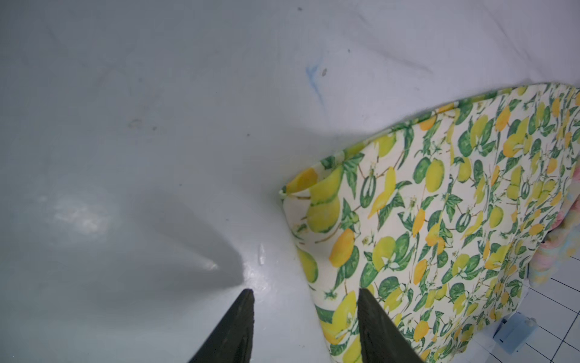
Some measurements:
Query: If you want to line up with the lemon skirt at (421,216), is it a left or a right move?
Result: right
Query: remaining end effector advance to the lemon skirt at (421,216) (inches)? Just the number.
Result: 3
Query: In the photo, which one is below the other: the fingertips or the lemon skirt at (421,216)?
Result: the fingertips
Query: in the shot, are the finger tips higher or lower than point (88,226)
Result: lower
